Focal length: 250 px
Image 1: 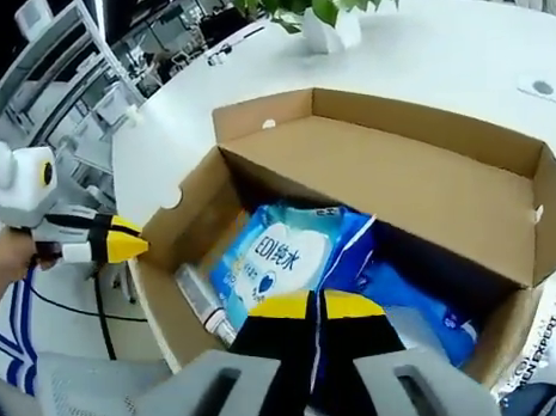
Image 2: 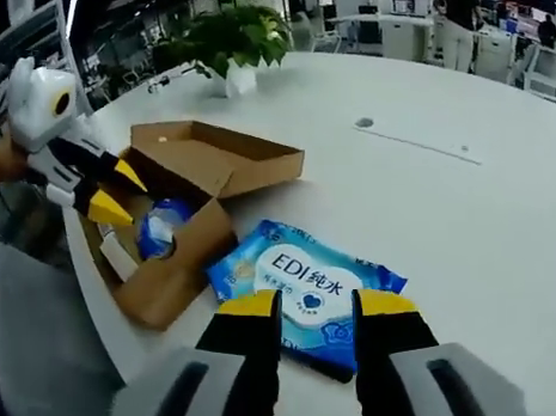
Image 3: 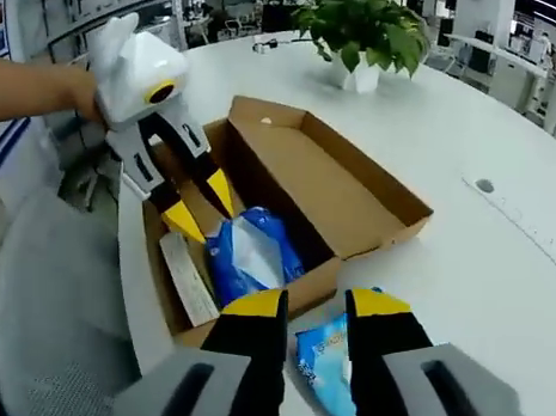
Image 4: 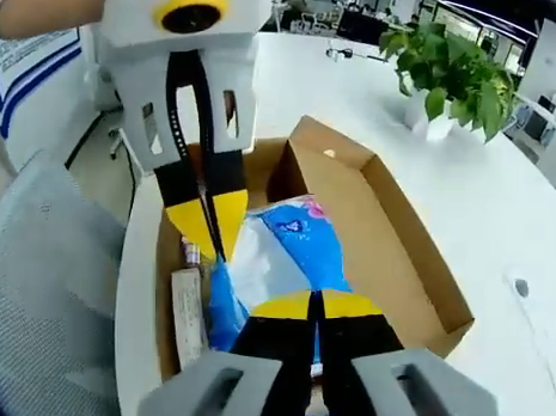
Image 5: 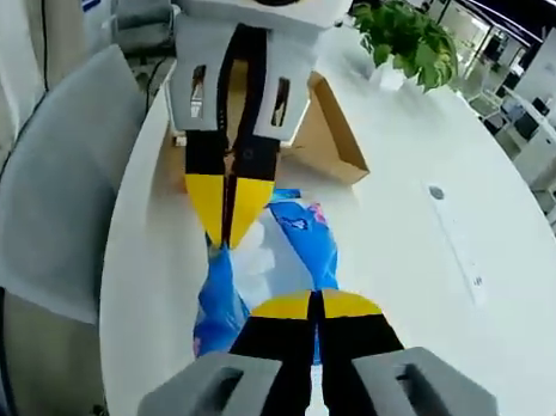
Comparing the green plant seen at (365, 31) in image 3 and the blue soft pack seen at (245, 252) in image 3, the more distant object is the green plant.
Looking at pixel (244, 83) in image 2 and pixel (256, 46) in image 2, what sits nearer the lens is pixel (256, 46) in image 2.
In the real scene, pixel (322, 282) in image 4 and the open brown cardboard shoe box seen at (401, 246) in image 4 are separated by 21.3 centimetres, point to point.
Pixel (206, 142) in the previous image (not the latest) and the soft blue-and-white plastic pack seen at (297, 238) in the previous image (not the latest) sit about 8.2 centimetres from each other.
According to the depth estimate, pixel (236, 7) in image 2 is 53.4 centimetres from the camera.
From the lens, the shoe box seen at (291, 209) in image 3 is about 25.6 centimetres away.
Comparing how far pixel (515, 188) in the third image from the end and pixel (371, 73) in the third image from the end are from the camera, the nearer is pixel (515, 188) in the third image from the end.
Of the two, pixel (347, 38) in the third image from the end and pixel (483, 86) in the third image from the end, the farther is pixel (483, 86) in the third image from the end.
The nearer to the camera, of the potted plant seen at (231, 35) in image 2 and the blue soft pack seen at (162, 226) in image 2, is the blue soft pack.
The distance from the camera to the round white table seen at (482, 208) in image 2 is 26.7 centimetres.
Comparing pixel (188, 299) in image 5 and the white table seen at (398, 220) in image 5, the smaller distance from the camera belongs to pixel (188, 299) in image 5.
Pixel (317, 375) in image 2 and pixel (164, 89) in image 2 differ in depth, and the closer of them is pixel (317, 375) in image 2.
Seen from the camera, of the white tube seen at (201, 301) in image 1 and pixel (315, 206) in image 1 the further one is the white tube seen at (201, 301) in image 1.
